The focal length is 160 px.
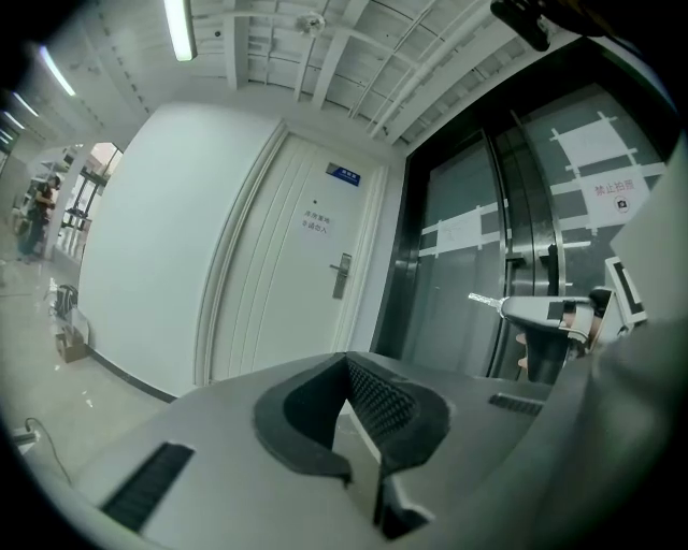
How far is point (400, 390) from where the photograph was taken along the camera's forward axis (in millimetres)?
62

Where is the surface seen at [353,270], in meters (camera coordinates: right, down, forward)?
(0.057, -0.025, 1.174)

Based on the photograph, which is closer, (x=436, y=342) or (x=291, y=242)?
(x=436, y=342)

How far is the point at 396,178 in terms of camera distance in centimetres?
133.2

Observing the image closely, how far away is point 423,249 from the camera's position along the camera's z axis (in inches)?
44.59

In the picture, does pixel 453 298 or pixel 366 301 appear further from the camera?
pixel 366 301

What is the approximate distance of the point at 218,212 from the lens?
2.852 ft

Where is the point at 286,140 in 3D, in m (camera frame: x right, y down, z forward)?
(-0.475, -1.083, 1.053)

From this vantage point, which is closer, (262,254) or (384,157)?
(262,254)

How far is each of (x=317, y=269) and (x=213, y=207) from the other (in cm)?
83.2

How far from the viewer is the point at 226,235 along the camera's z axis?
34.91 inches

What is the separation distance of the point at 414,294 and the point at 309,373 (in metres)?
1.144

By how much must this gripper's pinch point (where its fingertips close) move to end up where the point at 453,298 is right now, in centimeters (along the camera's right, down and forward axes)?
(59.1, 8.4, 69.0)

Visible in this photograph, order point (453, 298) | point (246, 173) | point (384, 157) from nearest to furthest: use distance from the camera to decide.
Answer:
point (453, 298) < point (246, 173) < point (384, 157)

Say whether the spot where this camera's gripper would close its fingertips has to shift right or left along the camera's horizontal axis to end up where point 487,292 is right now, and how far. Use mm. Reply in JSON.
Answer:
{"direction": "right", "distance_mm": 661}

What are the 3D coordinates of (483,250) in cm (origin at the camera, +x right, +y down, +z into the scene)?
(70.8, -11.7, 68.3)

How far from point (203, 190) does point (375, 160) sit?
54.90 inches

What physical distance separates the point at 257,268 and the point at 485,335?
4.314 ft

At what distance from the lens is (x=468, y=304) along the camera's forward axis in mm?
702

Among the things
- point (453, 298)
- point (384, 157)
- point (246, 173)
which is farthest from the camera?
point (384, 157)

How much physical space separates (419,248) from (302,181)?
40.21 inches

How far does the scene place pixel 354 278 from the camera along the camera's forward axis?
3.799ft

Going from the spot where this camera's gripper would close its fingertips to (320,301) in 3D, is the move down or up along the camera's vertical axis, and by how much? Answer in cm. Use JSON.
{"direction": "down", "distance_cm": 14.1}

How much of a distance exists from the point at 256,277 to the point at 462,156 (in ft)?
5.664

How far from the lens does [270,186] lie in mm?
1021

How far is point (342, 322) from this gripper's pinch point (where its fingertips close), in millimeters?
1059

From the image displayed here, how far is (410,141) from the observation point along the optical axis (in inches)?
54.82
